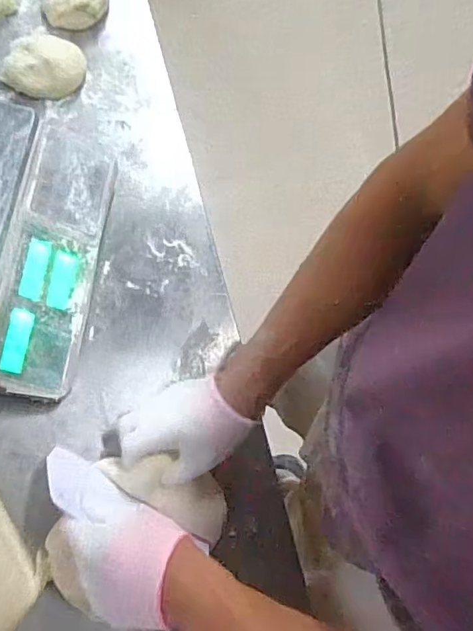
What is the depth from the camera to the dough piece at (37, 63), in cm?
73.2
